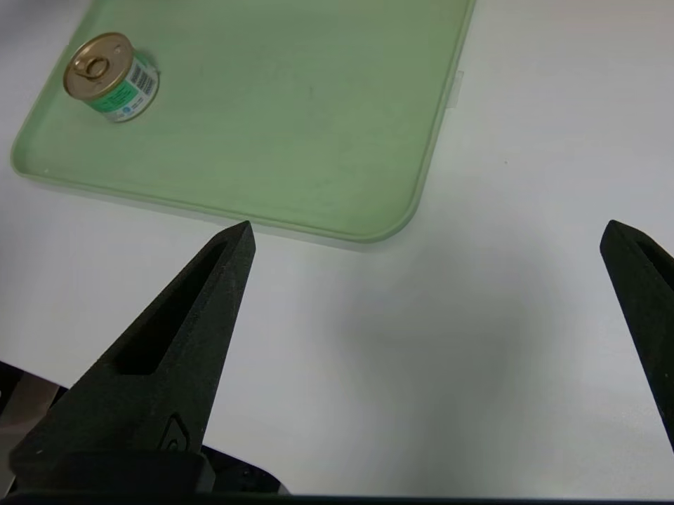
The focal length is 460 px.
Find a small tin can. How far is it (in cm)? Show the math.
Pixel: (110, 78)
Edge pixels: (79, 47), (142, 110)
Apparent size = sqrt((142 - 79)^2 + (110 - 47)^2) = 89 px
True size ≈ 7.5 cm
Depth = focal length * true size / apparent size = 460 * 7.5 / 89 = 38.8 cm
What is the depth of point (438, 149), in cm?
30.1
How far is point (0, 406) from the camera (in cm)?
45.1
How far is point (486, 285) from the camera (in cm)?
26.5
